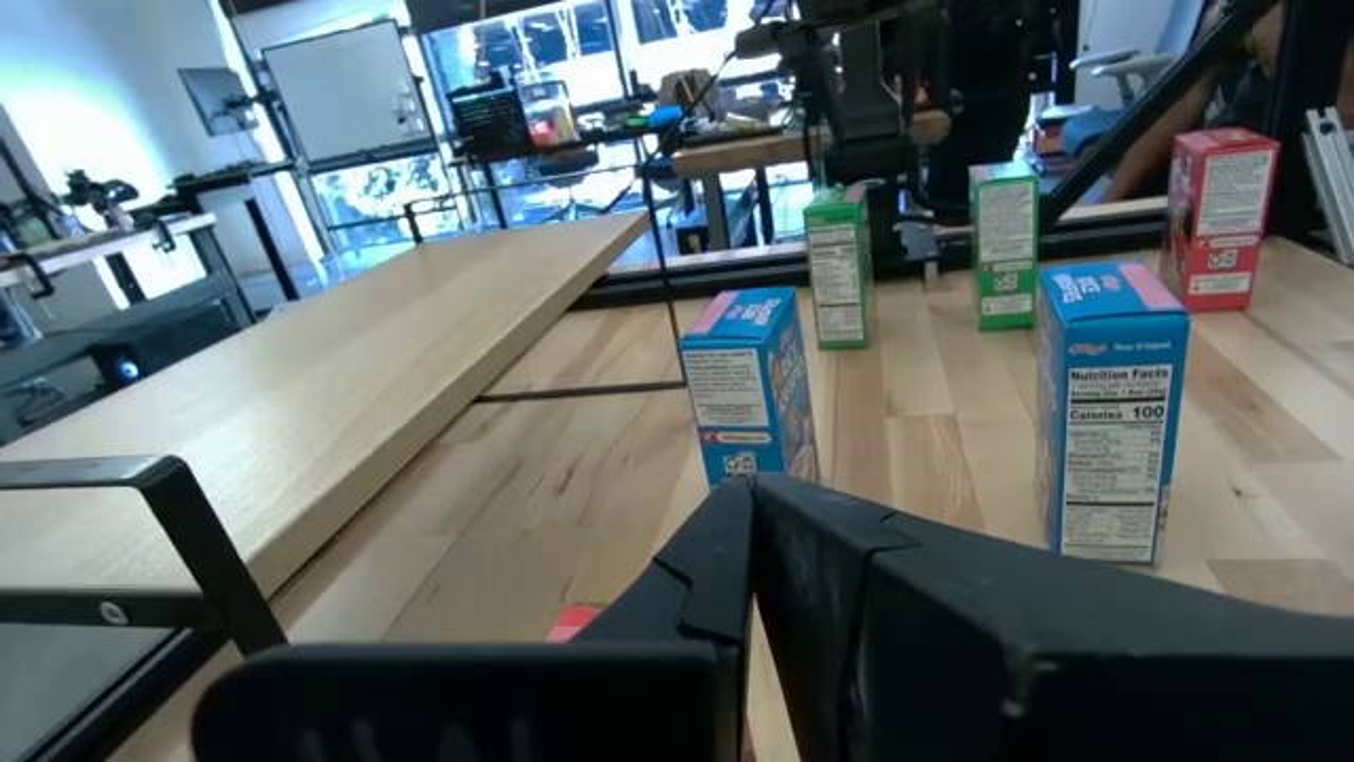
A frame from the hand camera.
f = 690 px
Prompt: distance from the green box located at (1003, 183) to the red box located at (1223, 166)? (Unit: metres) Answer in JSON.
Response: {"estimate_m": 0.142}

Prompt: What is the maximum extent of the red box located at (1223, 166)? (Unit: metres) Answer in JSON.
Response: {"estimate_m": 0.128}

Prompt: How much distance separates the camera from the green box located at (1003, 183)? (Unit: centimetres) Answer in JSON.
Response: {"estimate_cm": 50.2}

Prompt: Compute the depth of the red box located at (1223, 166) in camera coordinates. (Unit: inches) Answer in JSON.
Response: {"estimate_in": 18.5}

